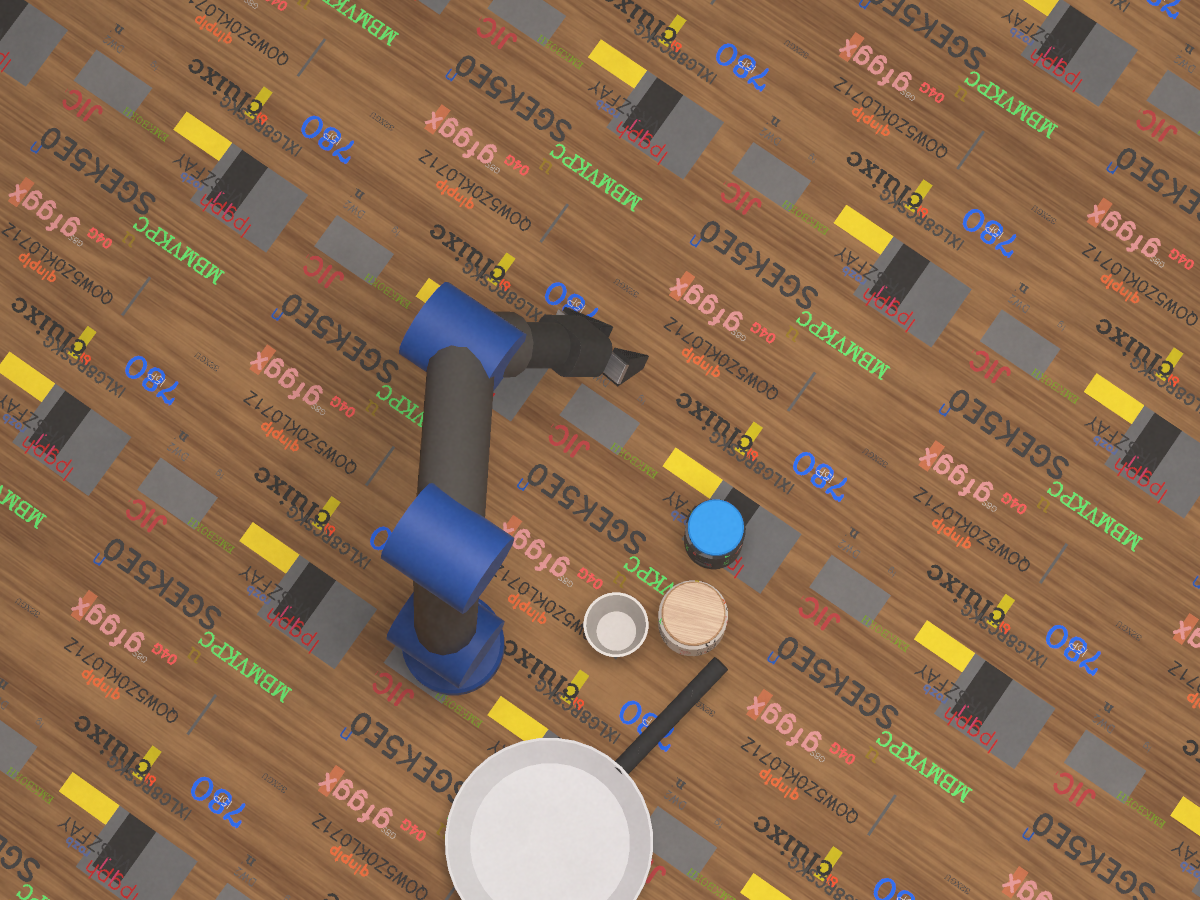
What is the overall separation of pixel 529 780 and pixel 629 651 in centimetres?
20.0

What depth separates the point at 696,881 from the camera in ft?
12.14

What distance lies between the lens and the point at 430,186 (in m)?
3.83

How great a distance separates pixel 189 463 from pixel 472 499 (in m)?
0.72

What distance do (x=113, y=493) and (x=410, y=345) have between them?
644 mm

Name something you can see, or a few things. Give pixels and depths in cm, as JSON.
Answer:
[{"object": "jar", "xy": [692, 618], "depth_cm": 363.9}, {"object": "cup", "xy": [616, 624], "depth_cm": 374.5}]

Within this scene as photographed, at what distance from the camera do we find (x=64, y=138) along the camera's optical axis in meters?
3.85

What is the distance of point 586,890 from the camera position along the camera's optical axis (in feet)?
12.13

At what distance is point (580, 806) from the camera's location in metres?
3.71

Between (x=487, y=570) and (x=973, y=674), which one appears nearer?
(x=487, y=570)

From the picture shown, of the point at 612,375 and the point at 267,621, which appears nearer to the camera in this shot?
the point at 612,375

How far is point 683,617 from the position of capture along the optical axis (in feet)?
11.94

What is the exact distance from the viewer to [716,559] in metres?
3.66

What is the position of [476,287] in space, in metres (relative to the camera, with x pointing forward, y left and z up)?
(3.814, 0.148, 0.195)

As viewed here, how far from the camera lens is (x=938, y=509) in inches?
148.26

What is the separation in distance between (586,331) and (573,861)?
2.188 feet

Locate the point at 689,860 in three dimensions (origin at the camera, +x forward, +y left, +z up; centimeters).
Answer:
(370.5, -10.4, -47.8)
